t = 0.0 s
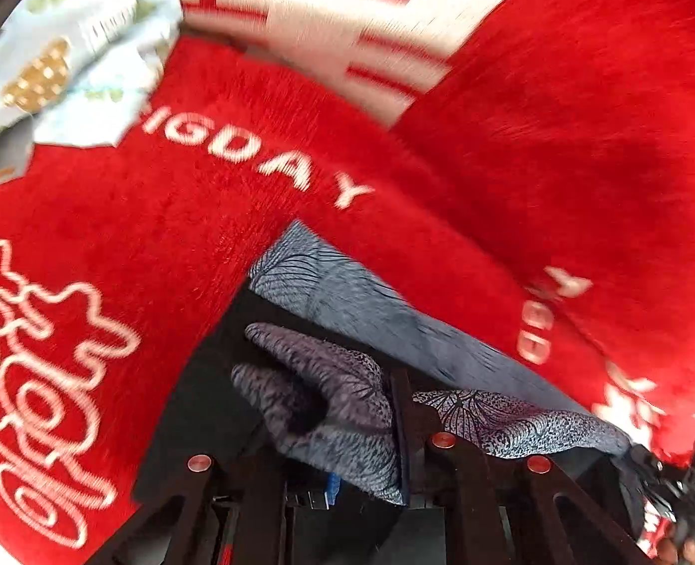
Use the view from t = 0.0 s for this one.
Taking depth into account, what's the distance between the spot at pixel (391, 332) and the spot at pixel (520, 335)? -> Roughly 0.113 metres.
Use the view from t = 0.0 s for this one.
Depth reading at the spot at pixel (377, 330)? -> Close to 0.171 metres.
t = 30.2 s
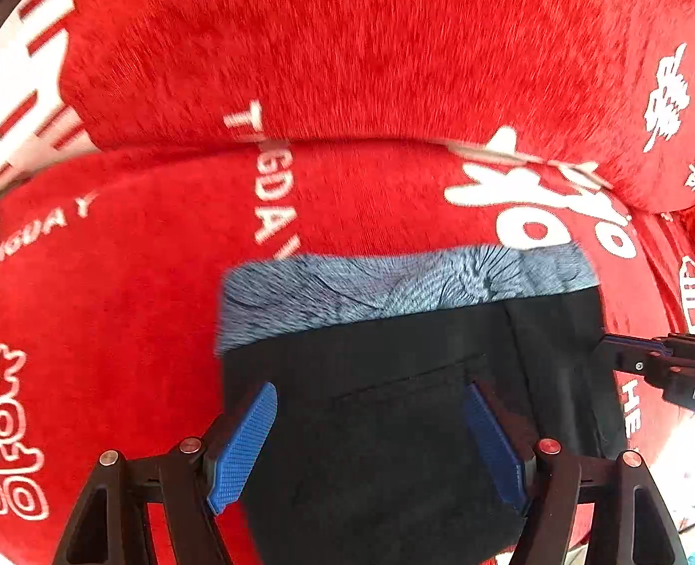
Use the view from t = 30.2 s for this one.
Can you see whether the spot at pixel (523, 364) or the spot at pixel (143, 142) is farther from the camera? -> I'd go with the spot at pixel (143, 142).
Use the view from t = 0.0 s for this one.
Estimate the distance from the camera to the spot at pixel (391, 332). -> 0.174 metres.
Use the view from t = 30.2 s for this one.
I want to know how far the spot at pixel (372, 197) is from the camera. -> I'd estimate 0.267 metres.
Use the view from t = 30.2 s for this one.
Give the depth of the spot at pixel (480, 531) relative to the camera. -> I'd say 0.115 metres.
